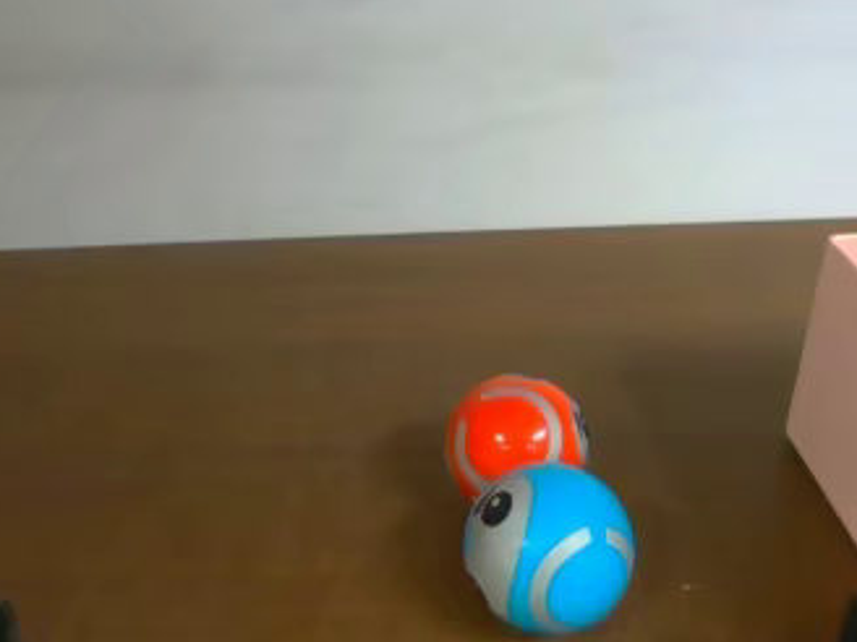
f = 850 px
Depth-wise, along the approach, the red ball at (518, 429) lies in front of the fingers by 209 millimeters.
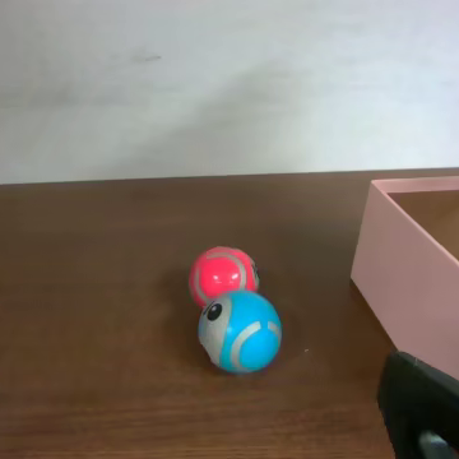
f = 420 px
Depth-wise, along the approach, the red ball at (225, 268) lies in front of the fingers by 213 millimeters.
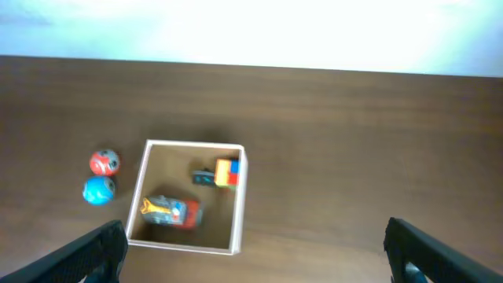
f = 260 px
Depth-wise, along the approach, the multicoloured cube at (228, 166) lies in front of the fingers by 373 millimeters.
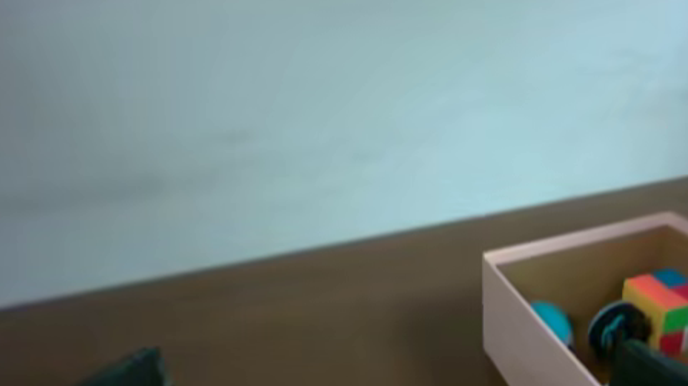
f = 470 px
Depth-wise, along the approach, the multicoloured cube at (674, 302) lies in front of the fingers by 241 millimeters.
